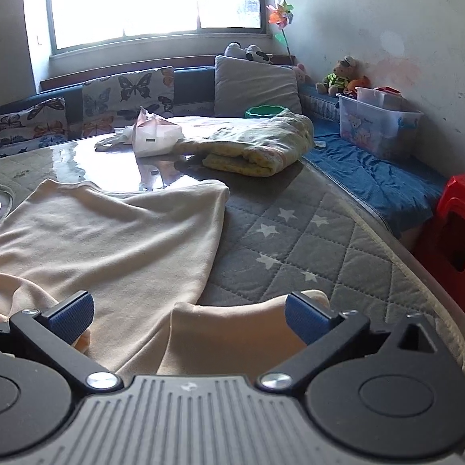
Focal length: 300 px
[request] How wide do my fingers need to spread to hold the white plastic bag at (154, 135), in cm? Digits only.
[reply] 7.5
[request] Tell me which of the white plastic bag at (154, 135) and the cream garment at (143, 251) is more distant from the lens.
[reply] white plastic bag
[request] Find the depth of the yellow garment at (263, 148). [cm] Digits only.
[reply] 38.6
